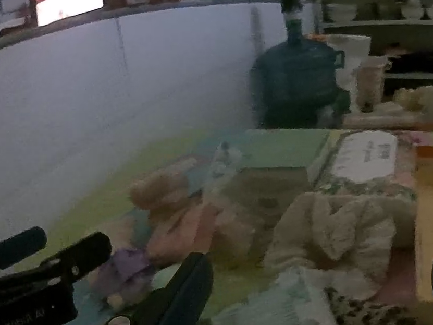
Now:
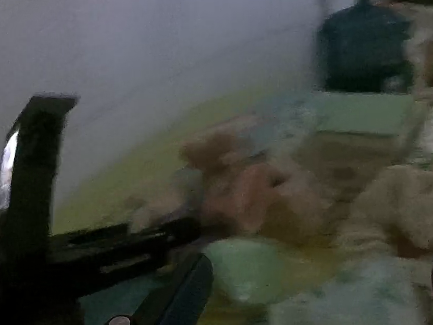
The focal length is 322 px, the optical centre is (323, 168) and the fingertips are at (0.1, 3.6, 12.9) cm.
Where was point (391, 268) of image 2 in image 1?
[298, 275]
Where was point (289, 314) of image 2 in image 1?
[225, 322]
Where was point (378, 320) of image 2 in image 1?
[289, 316]
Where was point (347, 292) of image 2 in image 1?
[266, 298]
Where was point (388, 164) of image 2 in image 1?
[301, 192]
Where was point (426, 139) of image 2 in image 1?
[335, 167]
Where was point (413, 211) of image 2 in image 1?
[322, 229]
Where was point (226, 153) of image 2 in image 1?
[168, 193]
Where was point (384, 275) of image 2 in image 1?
[293, 281]
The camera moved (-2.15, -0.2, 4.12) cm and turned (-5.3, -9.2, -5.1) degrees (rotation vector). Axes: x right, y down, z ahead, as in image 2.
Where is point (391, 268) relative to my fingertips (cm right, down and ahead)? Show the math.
Same point in image 1: (298, 275)
Lens distortion: too large to triangulate
Depth ≈ 14.6 cm
Right of the camera ≈ 3.2 cm
Down from the camera ≈ 4.8 cm
Offset = (right, down, depth) − fingertips = (3.2, 4.8, 14.6) − (0.1, 3.6, 12.9) = (3.1, 1.2, 1.7) cm
Between the fingers? maybe
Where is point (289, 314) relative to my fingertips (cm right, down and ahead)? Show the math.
Same point in image 1: (225, 322)
Lens distortion: too large to triangulate
Depth ≈ 15.6 cm
Right of the camera ≈ -1.8 cm
Down from the camera ≈ 7.7 cm
Offset = (right, down, depth) − fingertips = (-1.8, 7.7, 15.6) − (0.1, 3.6, 12.9) = (-1.9, 4.1, 2.7) cm
Between the fingers? no
